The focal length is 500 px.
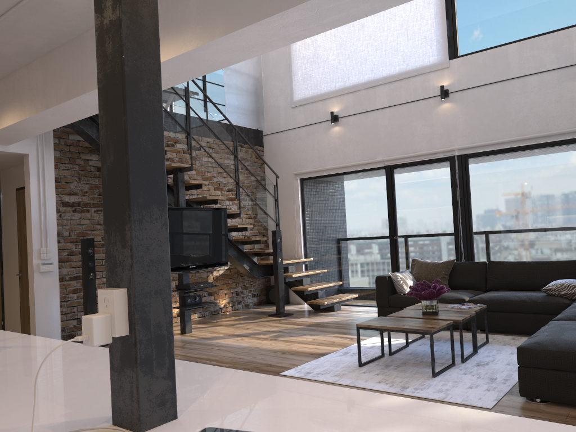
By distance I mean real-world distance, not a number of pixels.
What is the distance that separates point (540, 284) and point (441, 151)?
213cm

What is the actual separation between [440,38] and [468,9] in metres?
0.47

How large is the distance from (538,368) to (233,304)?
532 centimetres

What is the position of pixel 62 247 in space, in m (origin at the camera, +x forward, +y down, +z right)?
(5.68, 0.27, -2.57)

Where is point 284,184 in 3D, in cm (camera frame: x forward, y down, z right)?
(829, -66, -5)

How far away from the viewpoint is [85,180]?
5948 mm

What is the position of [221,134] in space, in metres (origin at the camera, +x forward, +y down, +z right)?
(6.42, -1.15, -0.86)

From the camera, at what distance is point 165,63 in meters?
3.13

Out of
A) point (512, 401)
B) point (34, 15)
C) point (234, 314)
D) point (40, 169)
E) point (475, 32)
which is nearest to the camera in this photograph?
point (512, 401)

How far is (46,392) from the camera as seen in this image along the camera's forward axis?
1347mm

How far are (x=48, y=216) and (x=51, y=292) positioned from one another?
0.85m

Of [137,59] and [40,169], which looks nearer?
[137,59]

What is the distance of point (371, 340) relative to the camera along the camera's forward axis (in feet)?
16.6

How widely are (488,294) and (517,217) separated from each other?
1.39 metres

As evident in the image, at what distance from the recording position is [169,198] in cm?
634

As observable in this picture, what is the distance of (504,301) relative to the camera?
5.01 m

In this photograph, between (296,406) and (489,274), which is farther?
(489,274)

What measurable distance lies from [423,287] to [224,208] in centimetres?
295

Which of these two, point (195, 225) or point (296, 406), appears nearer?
point (296, 406)

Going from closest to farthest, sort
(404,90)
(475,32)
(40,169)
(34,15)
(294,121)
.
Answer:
(34,15) → (40,169) → (475,32) → (404,90) → (294,121)

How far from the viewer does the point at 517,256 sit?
6.15 meters

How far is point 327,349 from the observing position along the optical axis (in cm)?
480

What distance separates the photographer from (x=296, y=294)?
7494 millimetres
